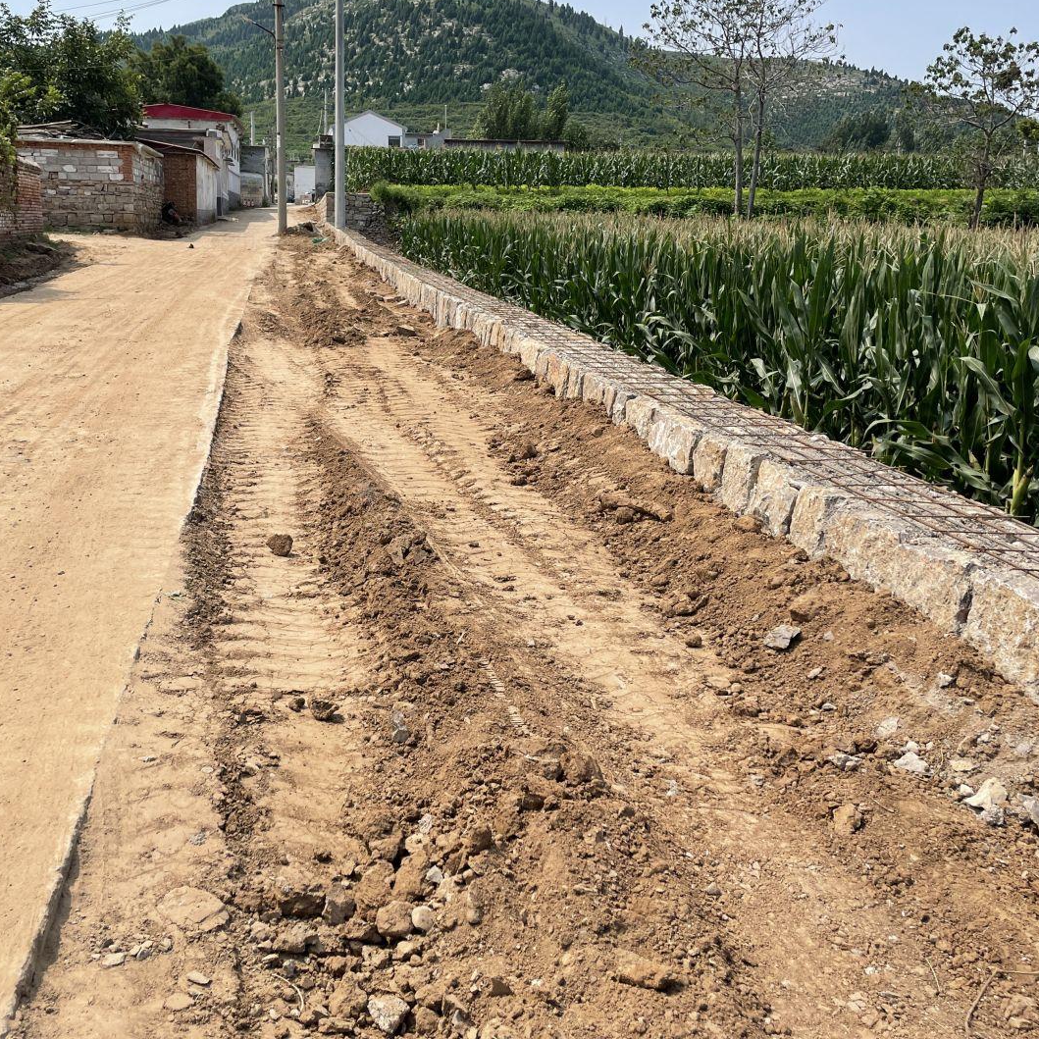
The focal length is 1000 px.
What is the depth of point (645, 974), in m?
2.104
